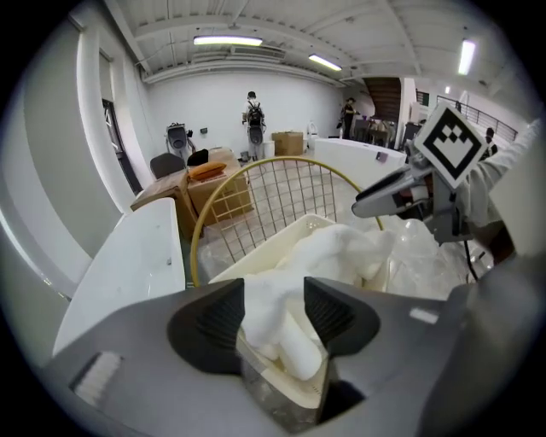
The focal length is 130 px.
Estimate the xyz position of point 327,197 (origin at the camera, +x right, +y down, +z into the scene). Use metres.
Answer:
(0.648, -0.234, 1.511)

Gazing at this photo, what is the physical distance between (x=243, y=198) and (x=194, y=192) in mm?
469

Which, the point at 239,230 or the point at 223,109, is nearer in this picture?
the point at 239,230

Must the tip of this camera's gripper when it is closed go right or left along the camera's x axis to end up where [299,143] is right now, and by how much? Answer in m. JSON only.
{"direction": "right", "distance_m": 0.665}

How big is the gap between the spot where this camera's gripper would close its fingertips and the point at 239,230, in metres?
1.140

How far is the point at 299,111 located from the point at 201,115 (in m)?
2.867

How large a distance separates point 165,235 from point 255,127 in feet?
9.209

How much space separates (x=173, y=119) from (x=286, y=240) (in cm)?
359.8

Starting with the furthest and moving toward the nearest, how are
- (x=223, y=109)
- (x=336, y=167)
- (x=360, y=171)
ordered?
(x=223, y=109)
(x=336, y=167)
(x=360, y=171)

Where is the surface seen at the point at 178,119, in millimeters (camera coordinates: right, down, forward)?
(-2162, -2194, 2043)

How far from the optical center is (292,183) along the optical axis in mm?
1910

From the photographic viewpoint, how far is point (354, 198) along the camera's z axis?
1.474 meters

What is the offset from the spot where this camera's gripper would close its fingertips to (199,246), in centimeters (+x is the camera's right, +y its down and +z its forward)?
(-68.5, 21.4, 92.2)

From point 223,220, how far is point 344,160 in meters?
1.906

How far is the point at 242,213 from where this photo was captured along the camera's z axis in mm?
1366

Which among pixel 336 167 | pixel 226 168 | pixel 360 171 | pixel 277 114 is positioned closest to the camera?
pixel 226 168

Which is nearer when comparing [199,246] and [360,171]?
[199,246]

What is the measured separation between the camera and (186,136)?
167.3 centimetres

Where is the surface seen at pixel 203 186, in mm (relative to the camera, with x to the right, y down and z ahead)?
(-631, -265, 1030)

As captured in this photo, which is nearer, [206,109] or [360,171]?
[360,171]

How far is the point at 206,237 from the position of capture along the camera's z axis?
1111 mm

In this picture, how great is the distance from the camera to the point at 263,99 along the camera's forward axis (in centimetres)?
270.9

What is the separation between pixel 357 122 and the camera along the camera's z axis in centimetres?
319.0

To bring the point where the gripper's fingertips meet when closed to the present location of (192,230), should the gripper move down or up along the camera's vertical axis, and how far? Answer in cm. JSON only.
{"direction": "down", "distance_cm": 6.9}

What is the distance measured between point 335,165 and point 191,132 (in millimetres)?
2542

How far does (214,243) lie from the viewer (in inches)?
41.46

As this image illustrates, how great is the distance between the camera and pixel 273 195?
1.665m
